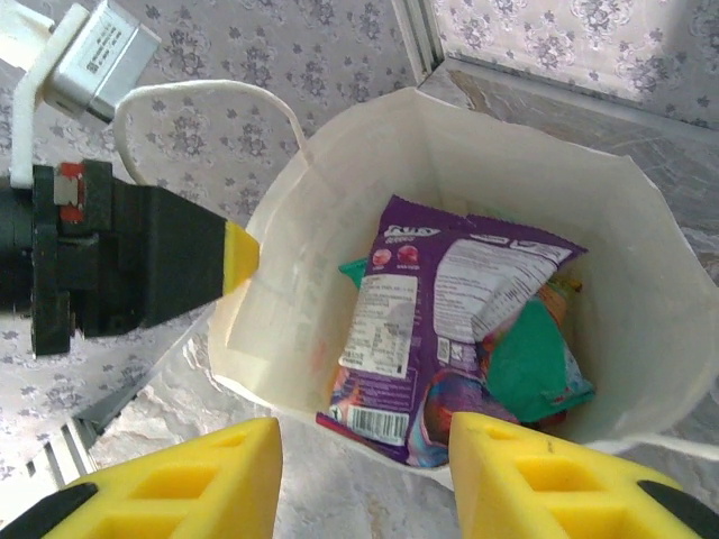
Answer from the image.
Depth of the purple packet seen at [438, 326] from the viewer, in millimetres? About 242 millimetres from the camera.
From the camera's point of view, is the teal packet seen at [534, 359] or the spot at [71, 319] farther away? The more distant is the teal packet seen at [534, 359].
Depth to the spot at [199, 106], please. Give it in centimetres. Roughly 49.4 centimetres from the viewpoint.
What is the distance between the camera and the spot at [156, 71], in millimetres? Maybe 446 millimetres.
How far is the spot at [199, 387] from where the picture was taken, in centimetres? Close to 52.7 centimetres.
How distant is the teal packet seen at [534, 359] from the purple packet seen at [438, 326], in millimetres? Roughly 80 millimetres in a straight line.
